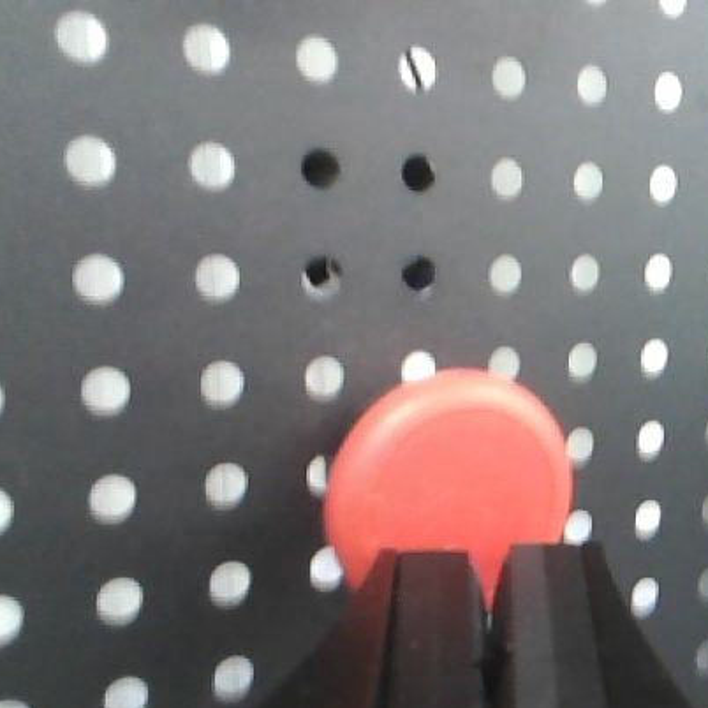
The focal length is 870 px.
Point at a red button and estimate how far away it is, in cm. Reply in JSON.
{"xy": [449, 462], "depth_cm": 13.8}
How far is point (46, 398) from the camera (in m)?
0.135
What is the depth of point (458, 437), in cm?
13.8
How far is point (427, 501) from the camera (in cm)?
13.8
